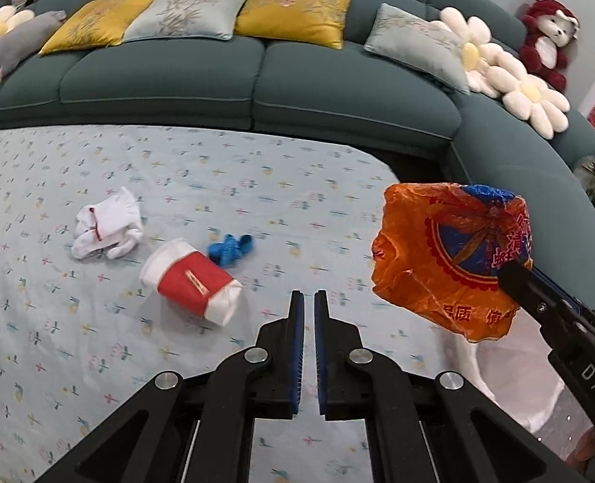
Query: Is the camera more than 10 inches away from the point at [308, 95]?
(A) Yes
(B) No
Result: A
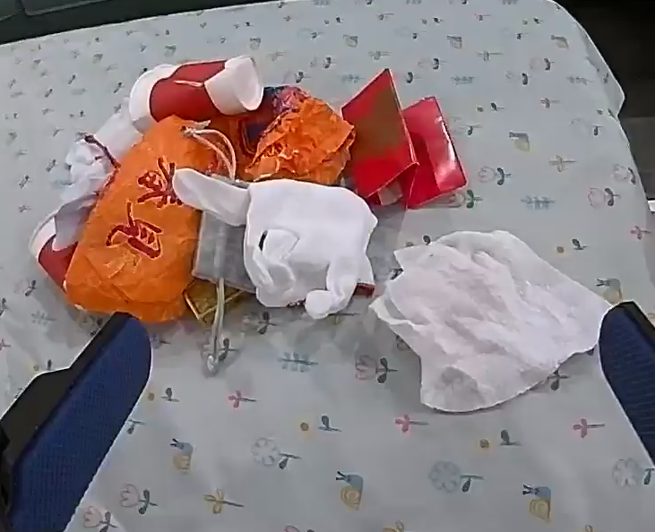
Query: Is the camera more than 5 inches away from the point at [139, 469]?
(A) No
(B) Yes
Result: B
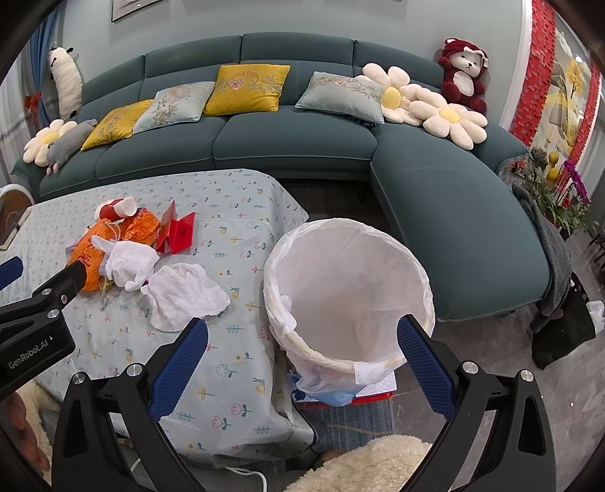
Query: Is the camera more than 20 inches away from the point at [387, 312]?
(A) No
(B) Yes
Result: A
